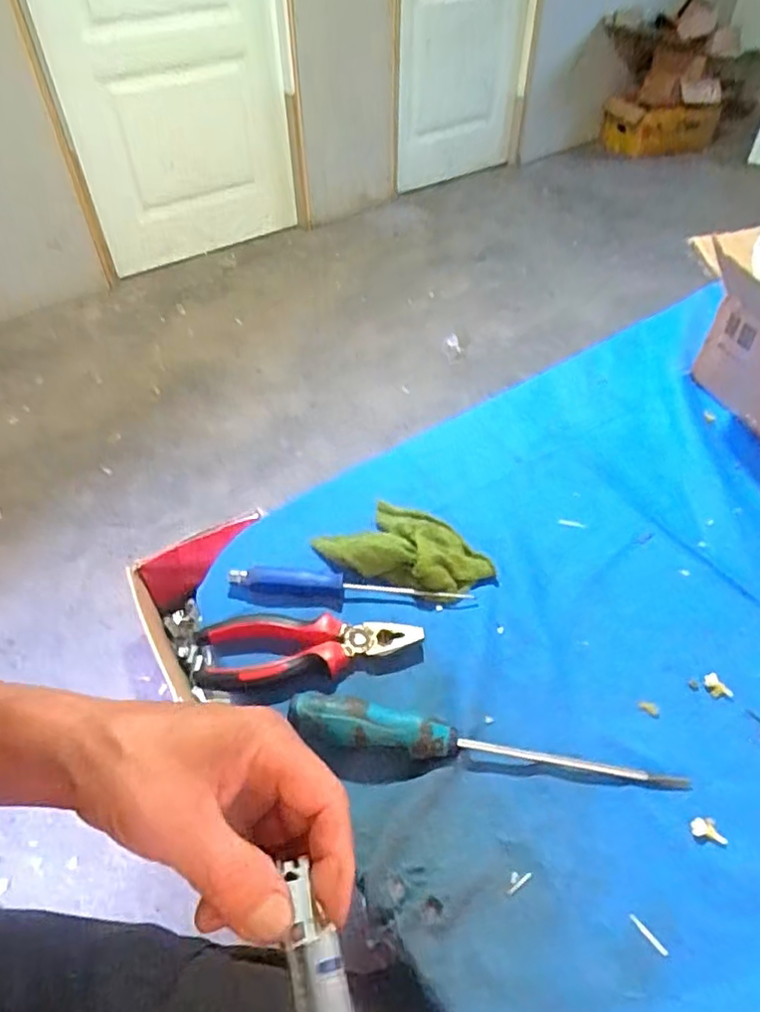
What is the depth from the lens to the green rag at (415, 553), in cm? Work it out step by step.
Opposite edges: (320, 537), (492, 583)
Physical size across the view ~ 14.6 cm
Apparent size = sqrt((492 - 320)**2 + (583 - 537)**2) = 178 px
Focal length ~ 620 px
Distance from the camera = focal length * physical size / apparent size = 620 * 14.6 / 178 = 50.9 cm
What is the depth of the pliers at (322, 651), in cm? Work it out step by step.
Opposite edges: (196, 658), (424, 632)
Physical size across the view ~ 16.7 cm
Apparent size = sqrt((424 - 196)**2 + (658 - 632)**2) = 229 px
Distance from the camera = focal length * physical size / apparent size = 620 * 16.7 / 229 = 45.2 cm
